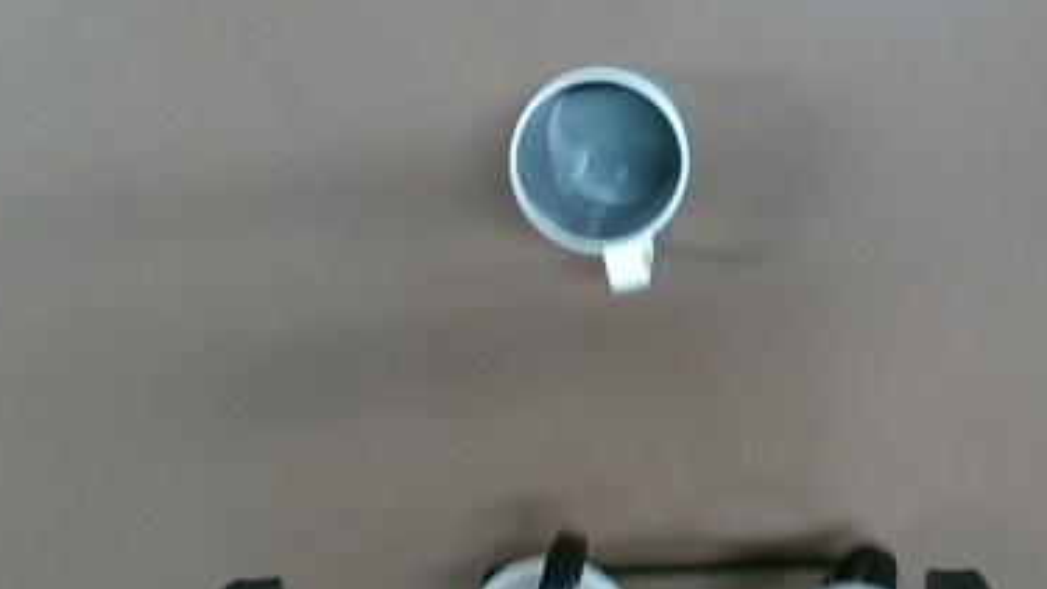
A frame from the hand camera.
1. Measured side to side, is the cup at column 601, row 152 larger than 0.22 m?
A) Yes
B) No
B
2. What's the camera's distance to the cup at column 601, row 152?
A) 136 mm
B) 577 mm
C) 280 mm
B
